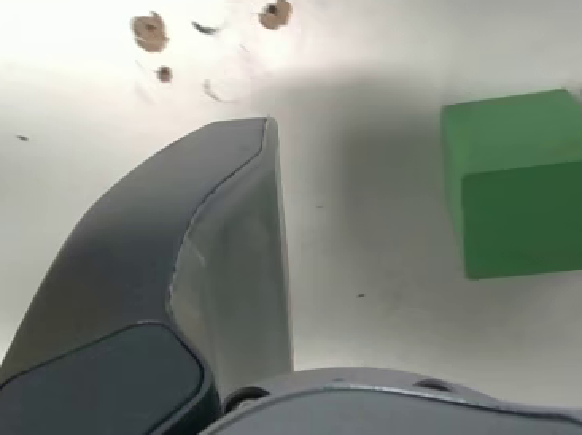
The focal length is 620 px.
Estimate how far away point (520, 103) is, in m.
0.192
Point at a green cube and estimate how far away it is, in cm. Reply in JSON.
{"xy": [527, 183], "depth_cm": 16.8}
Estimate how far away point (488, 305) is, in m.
0.250
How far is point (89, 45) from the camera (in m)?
0.198
